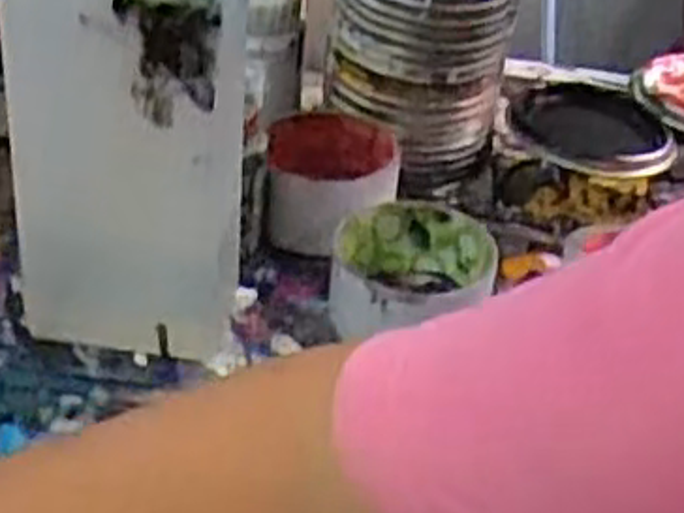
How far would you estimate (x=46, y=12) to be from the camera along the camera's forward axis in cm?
51.6

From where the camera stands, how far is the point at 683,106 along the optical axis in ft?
2.822

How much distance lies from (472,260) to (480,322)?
0.375m

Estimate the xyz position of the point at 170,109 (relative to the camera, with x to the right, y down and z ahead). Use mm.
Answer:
(-73, -62, 529)

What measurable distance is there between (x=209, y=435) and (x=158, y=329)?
0.283 metres

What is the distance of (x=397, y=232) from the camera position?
2.158 feet

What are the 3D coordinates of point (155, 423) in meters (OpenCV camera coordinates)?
(-0.049, 0.044, 0.331)

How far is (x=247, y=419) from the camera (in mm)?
322

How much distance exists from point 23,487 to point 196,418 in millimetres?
49

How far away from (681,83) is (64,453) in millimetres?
668

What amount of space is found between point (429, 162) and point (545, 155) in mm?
70

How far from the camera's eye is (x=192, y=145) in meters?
0.540

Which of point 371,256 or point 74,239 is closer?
point 74,239

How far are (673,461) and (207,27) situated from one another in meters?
0.307

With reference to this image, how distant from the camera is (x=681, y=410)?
0.836 ft

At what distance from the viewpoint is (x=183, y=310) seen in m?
0.607

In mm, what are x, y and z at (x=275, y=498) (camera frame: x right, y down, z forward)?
(-16, 60, 313)

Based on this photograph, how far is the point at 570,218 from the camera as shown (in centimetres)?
71.8

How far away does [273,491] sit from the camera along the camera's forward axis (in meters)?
0.313
